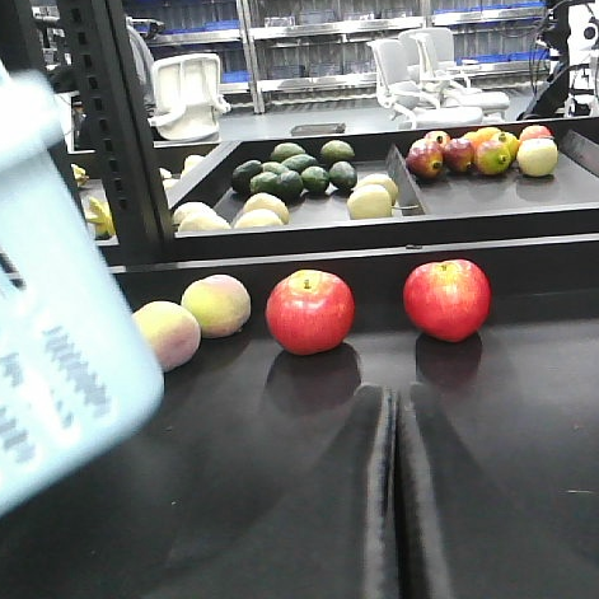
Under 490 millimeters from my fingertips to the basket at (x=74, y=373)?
yes
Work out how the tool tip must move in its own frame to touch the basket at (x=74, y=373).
160 millimeters left, 91 millimeters down and 183 millimeters forward
